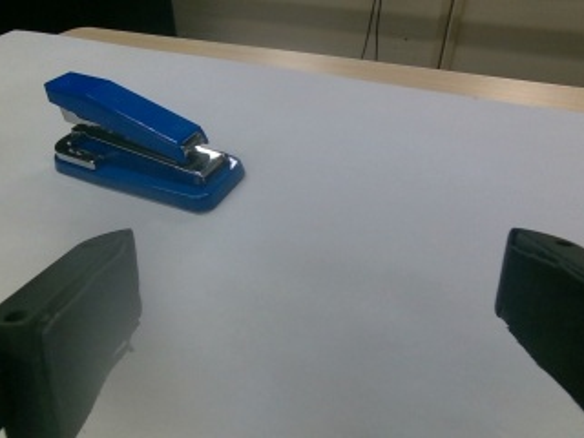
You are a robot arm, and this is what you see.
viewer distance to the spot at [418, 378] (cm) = 15.5
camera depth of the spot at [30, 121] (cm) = 33.1
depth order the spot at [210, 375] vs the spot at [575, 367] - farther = spot at [210, 375]
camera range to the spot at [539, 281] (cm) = 8.1
